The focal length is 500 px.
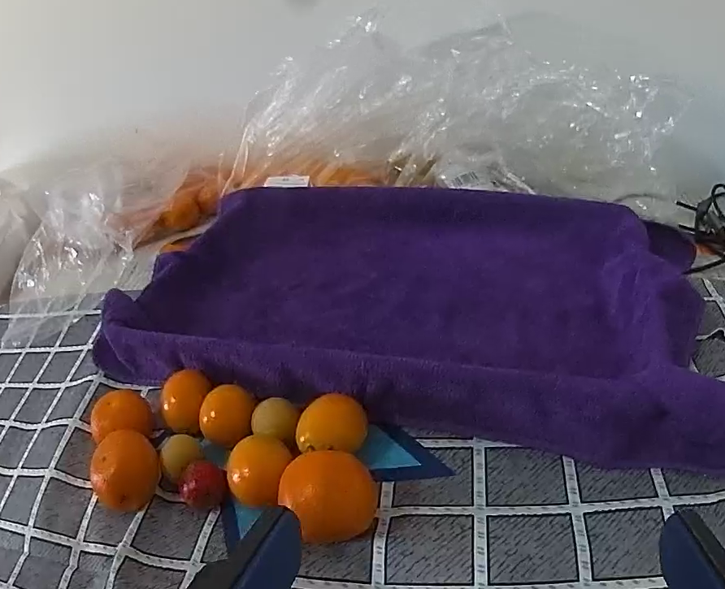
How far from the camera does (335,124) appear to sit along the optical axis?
490 millimetres

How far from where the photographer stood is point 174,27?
50.8cm

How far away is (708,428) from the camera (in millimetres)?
176

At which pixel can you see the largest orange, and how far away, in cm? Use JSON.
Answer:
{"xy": [330, 495], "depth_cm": 18.8}

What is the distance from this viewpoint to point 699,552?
69 millimetres

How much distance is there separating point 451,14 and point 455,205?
22.7cm

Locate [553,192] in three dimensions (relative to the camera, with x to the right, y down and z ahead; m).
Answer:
(0.158, -0.090, 0.399)

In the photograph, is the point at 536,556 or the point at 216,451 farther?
the point at 216,451

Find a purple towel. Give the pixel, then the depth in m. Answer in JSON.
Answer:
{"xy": [422, 305], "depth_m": 0.323}

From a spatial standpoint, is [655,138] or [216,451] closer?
[216,451]

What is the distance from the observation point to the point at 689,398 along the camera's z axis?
18.2 cm

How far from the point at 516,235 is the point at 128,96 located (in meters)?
0.511

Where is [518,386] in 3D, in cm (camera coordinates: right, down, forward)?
(6.9, 4.1, 21.4)

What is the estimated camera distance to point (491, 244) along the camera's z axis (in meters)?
0.375

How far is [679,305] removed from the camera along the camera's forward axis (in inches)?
9.76

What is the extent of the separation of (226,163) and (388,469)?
0.398 meters

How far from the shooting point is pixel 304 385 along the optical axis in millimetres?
255

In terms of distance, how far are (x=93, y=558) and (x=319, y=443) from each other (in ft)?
0.456
